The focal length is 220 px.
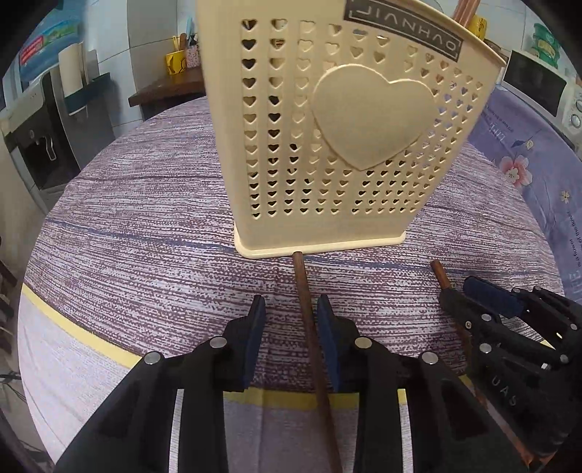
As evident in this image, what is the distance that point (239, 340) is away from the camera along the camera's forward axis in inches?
3.14

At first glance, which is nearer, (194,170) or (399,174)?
(399,174)

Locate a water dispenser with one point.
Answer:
(40, 131)

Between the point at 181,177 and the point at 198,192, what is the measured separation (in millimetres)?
35

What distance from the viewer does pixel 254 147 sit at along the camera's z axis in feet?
0.273

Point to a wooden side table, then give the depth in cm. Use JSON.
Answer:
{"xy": [171, 87], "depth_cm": 47.5}

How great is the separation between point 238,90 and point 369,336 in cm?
13.9

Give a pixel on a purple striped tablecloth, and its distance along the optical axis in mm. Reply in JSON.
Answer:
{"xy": [146, 226], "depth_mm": 157}

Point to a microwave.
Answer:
(538,87)

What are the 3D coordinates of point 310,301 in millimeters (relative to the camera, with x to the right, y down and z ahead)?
(11, 34, 130)

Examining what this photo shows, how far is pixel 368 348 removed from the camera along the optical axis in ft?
0.241

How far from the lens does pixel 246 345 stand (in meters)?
0.078

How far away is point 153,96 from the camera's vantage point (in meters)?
0.480

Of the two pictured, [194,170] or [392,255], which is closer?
[392,255]

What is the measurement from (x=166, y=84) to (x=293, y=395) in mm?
809

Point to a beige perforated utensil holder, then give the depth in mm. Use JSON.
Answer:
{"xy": [327, 146], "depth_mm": 86}

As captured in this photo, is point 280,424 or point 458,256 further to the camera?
point 458,256

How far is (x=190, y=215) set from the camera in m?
0.165

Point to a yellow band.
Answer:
(91,338)

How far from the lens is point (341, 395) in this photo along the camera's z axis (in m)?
0.099

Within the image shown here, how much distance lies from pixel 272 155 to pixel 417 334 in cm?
13.5

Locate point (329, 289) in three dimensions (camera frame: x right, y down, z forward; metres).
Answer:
(0.024, 0.028, 0.137)

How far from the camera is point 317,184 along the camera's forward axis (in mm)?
105
